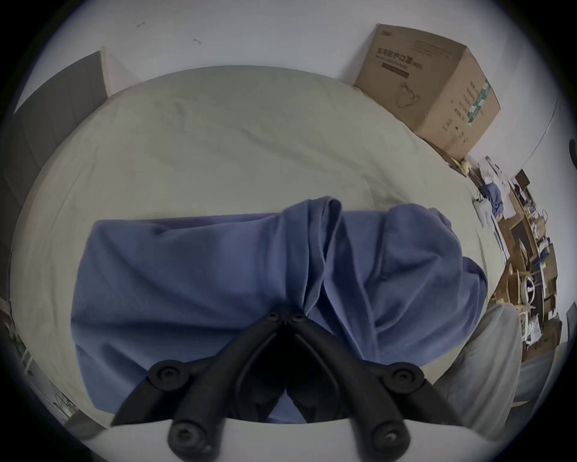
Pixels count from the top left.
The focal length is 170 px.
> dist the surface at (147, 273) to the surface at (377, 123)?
Around 54.5 cm, point to point.
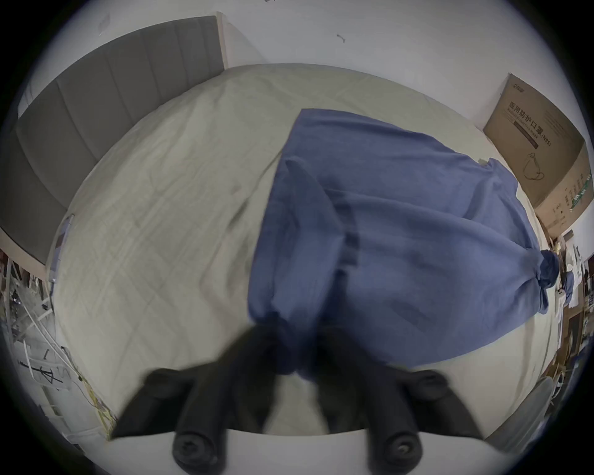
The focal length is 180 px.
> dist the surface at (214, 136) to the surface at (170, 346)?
Around 26.6 cm, point to point.
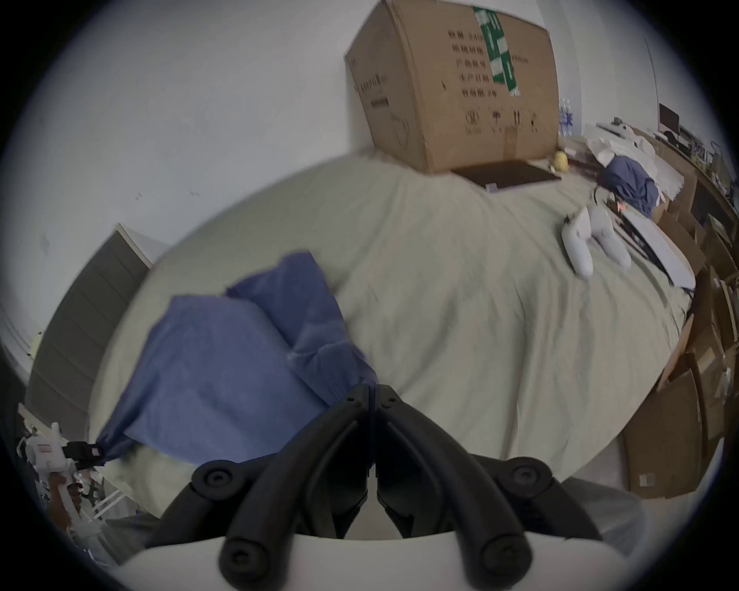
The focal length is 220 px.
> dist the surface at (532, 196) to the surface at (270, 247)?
Around 55.7 cm, point to point.
